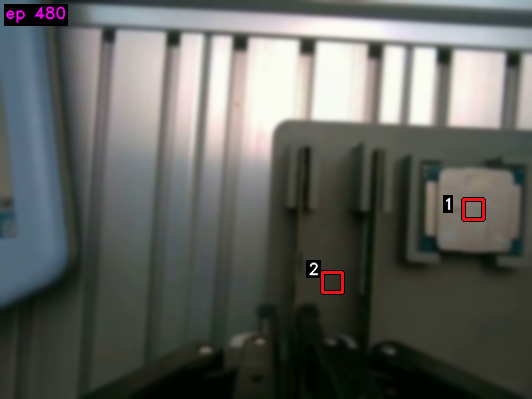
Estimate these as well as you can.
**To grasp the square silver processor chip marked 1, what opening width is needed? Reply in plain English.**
Width-wise, the square silver processor chip marked 1 comes in at 4.3 cm.

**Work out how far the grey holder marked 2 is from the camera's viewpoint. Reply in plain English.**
Seen from the camera, the grey holder marked 2 lies at a depth of 18.3 cm.

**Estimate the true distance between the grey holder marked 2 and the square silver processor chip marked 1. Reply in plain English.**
distance from the grey holder marked 2 to the square silver processor chip marked 1 is roughly 8.2 cm

